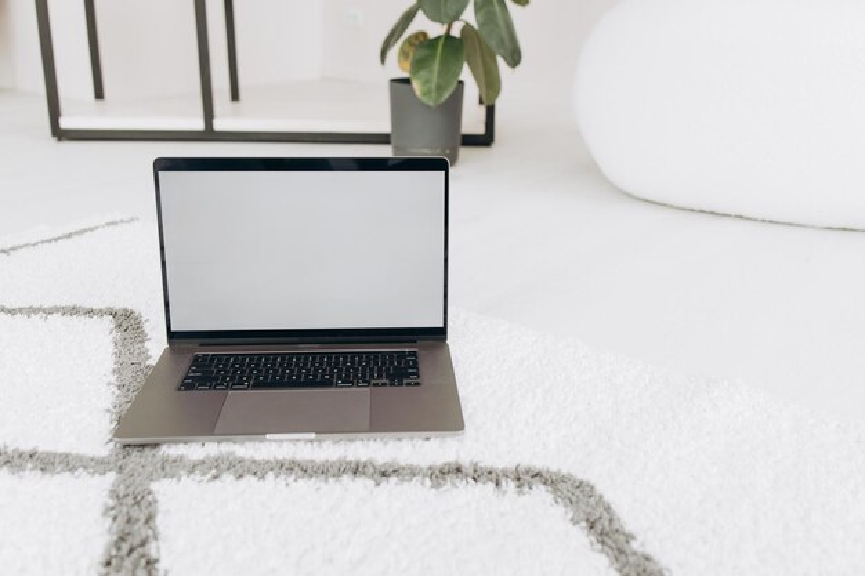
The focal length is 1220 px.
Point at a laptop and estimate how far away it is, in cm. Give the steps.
Location: (301, 301)
Edges: (116, 428), (445, 243)
Span in pixels = sqrt((445 - 116)**2 + (428 - 243)**2) = 377 px
Physical span ~ 44.0 cm
Distance = focal length * physical span / span in pixels = 1220 * 44.0 / 377 = 142.4 cm
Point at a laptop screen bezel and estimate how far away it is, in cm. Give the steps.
Location: (300, 166)
Edges: (159, 238), (447, 257)
Span in pixels = sqrt((447 - 159)**2 + (257 - 238)**2) = 289 px
Physical span ~ 33.4 cm
Distance = focal length * physical span / span in pixels = 1220 * 33.4 / 289 = 141.0 cm
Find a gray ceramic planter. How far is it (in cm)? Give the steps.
Location: (424, 123)
Edges: (391, 101), (459, 145)
Span in pixels = sqrt((459 - 391)**2 + (145 - 101)**2) = 81 px
Physical span ~ 18.0 cm
Distance = focal length * physical span / span in pixels = 1220 * 18.0 / 81 = 271.1 cm
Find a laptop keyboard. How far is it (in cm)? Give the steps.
Location: (301, 369)
Edges: (183, 380), (415, 366)
Span in pixels = sqrt((415 - 183)**2 + (380 - 366)**2) = 232 px
Physical span ~ 26.5 cm
Distance = focal length * physical span / span in pixels = 1220 * 26.5 / 232 = 139.4 cm
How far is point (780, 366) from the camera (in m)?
1.541
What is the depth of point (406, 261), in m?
1.444
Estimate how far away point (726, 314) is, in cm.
171.7
